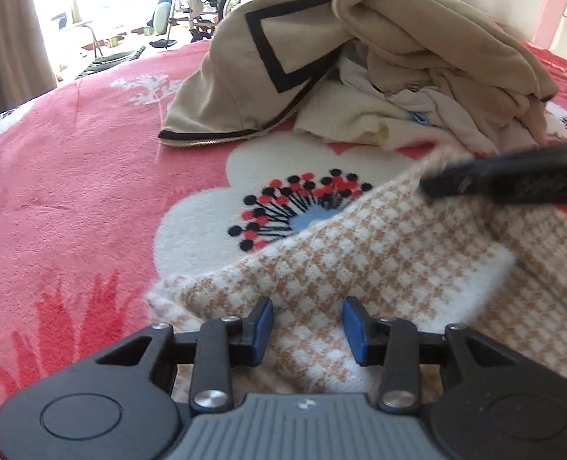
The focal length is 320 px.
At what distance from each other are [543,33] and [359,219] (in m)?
1.441

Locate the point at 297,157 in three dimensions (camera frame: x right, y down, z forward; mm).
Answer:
(12, -66, 284)

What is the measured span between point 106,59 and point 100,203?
1.426 meters

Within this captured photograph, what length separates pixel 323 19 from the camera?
0.853 feet

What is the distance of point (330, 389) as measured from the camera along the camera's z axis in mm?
122

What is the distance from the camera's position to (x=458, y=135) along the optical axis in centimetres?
29.4

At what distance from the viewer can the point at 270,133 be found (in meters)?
0.309

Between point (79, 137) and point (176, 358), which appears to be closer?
point (176, 358)

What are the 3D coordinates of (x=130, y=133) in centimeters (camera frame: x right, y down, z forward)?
(-17.4, -10.7, 31.7)

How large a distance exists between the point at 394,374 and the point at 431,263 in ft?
0.356

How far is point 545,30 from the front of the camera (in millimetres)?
766

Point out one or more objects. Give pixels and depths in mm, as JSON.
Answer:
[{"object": "pink flowered blanket", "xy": [68, 179], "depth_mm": 273}, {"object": "tan-and-white houndstooth sweater", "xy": [389, 256], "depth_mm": 162}]

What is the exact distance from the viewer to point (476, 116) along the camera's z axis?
0.289 meters

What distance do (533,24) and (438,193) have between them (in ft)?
4.826

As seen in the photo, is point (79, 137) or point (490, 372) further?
point (79, 137)

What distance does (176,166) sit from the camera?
279 mm

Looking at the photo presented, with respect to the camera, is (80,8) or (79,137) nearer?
(79,137)

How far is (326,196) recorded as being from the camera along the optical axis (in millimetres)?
250
